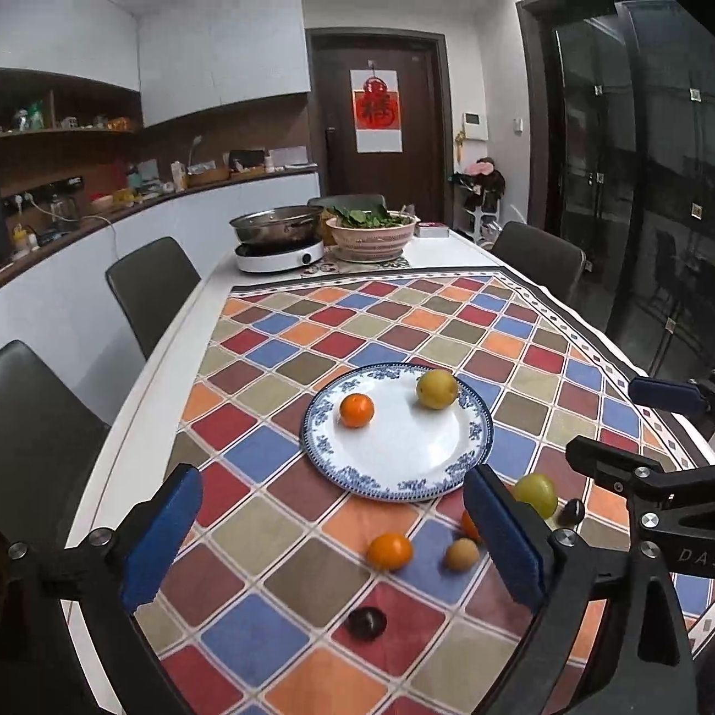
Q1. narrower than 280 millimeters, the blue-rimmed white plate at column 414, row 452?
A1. yes

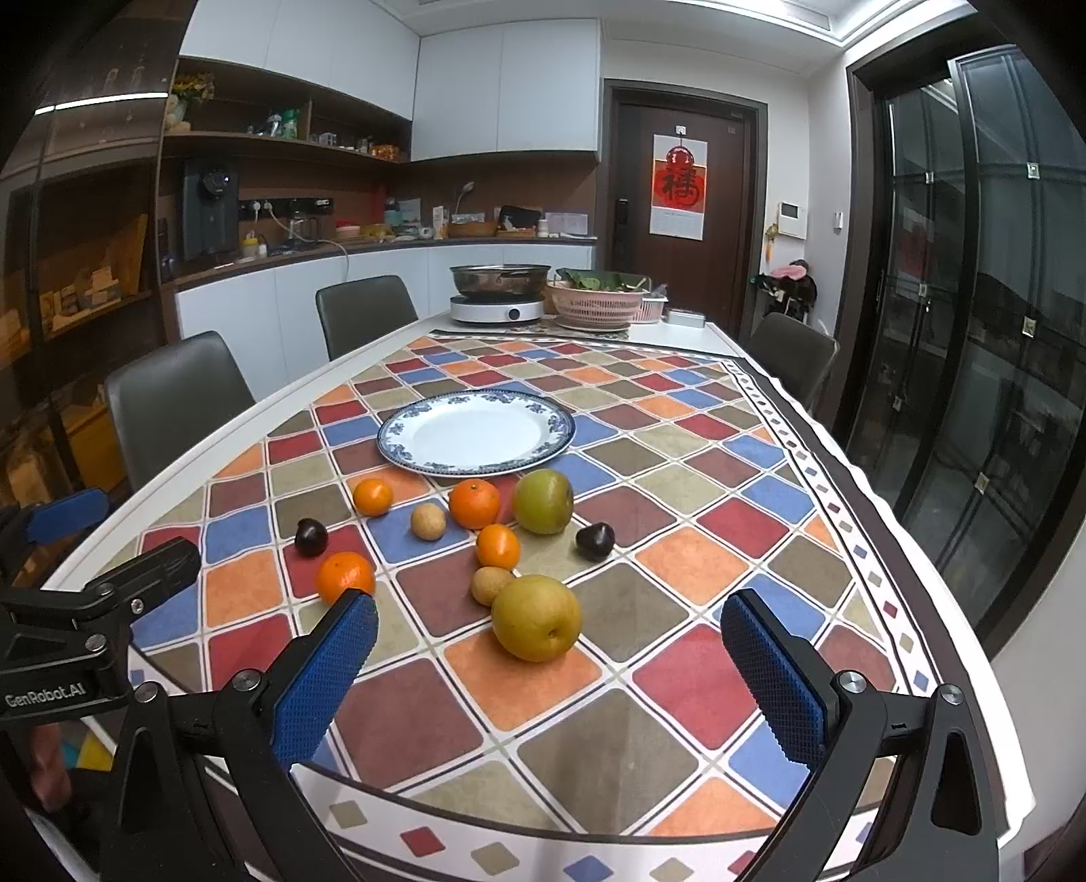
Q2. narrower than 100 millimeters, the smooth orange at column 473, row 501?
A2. yes

